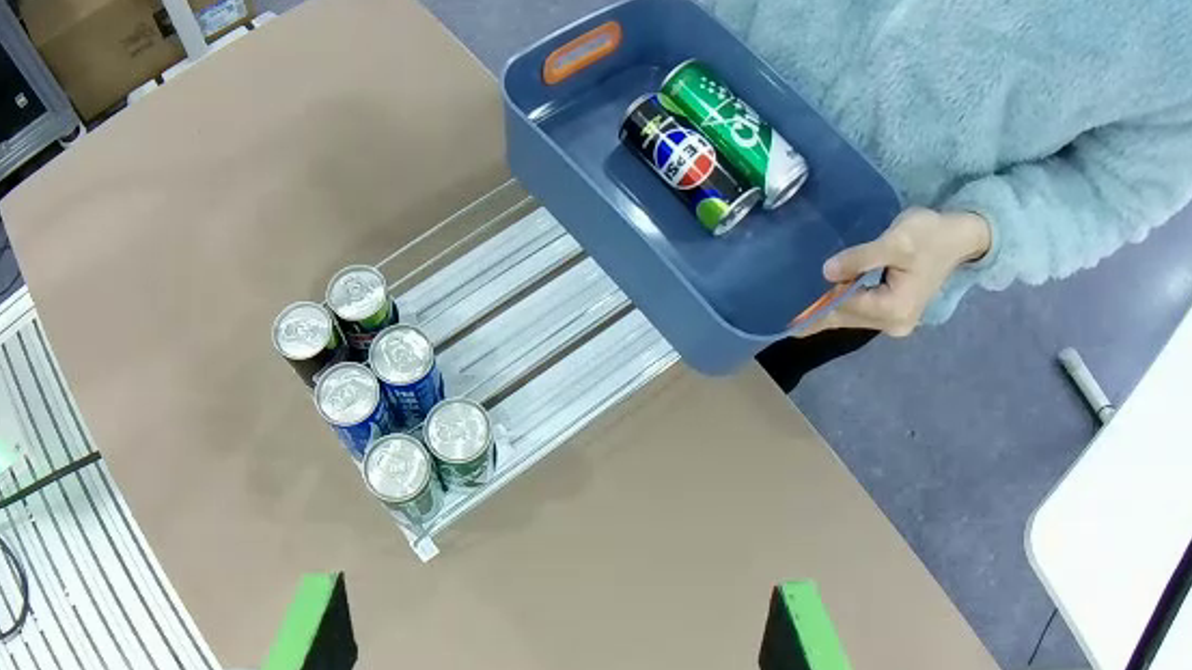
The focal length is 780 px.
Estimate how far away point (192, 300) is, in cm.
76.5
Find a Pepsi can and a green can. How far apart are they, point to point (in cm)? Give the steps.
Pepsi can: at (399, 356), depth ≈ 60.2 cm
Green can: at (697, 93), depth ≈ 57.9 cm
Offset in the image plane ≈ 31.3 cm
Depth offset = 60.2 - 57.9 = 2.3 cm
Straight-line distance = √(offset in the image plane² + depth offset²) = √(31.3² + 2.3²) = 31.4 cm
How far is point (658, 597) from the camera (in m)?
0.686
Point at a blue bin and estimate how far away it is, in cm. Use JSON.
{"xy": [764, 276], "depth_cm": 58.8}
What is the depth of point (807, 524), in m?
0.712
